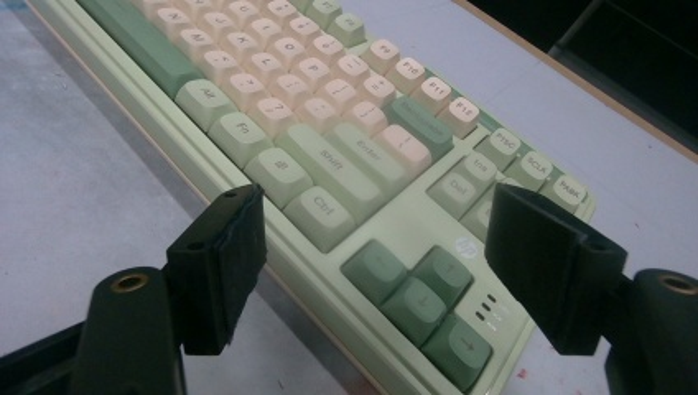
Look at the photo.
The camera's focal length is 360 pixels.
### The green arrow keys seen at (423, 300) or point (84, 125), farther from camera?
Point (84, 125).

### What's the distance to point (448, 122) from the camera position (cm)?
18.8 cm from the camera.

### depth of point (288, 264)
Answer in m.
That's 0.126 m.

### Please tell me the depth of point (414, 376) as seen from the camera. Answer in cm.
I'd estimate 11.3 cm.

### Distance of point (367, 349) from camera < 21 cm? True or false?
true

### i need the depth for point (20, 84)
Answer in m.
Its depth is about 0.158 m.

